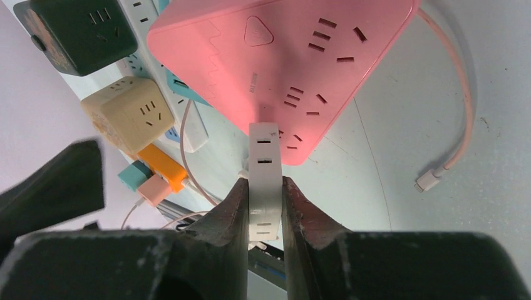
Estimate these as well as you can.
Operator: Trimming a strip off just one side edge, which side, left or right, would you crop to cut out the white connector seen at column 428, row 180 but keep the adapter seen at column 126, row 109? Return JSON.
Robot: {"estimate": "right"}
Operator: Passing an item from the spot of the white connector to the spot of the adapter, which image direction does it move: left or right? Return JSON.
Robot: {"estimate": "left"}
